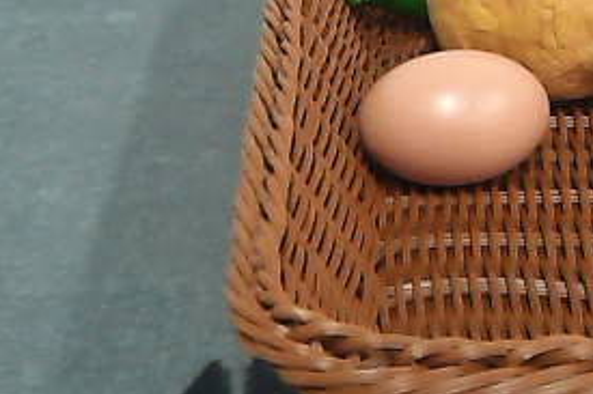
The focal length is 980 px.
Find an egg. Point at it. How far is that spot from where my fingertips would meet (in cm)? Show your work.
Where the fingertips would meet: pixel (246, 388), depth: about 12.3 cm
Egg: pixel (453, 115), depth: about 29.6 cm
Ahead = object depth - fingertip depth = 29.6 - 12.3 = 17.3 cm
Right of the fingertips: about 6.4 cm
Down from the fingertips: about -4.1 cm
Distance = sqrt(ahead^2 + right^2 + down^2) = sqrt(17.3^2 + 6.4^2 + (-4.1)^2) = 18.9 cm
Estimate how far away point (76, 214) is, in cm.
34.8
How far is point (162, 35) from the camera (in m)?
0.459
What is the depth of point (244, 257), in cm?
22.5
